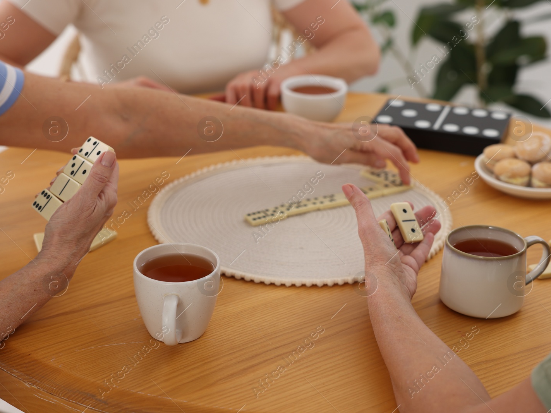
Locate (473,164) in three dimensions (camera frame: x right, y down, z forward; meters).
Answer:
(0.44, -0.09, 1.23)

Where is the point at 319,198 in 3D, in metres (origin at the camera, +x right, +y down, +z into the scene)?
(0.08, -0.01, 1.07)

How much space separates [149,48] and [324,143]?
730 mm

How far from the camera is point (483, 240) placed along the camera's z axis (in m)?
0.81

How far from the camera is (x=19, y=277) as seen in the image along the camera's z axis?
0.76 meters

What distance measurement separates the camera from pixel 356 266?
87 centimetres

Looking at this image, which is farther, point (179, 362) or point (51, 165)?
point (51, 165)

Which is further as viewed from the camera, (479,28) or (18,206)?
(479,28)

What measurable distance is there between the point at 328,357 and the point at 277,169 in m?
0.58

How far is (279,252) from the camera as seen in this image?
0.91 meters

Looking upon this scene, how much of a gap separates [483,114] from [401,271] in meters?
0.72

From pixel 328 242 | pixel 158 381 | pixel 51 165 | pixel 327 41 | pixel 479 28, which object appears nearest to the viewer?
pixel 158 381

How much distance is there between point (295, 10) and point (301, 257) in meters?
1.11

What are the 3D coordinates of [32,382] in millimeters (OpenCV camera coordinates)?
(-296, 214, 691)

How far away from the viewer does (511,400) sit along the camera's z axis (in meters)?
0.54

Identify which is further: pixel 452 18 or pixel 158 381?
pixel 452 18

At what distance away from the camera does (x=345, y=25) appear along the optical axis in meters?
1.78

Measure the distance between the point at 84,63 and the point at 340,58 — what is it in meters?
0.99

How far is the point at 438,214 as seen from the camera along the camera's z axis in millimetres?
1023

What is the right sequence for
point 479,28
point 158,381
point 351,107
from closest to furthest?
point 158,381 → point 351,107 → point 479,28

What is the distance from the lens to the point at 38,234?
0.95 meters

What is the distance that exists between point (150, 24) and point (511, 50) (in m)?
1.69

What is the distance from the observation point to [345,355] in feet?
2.29
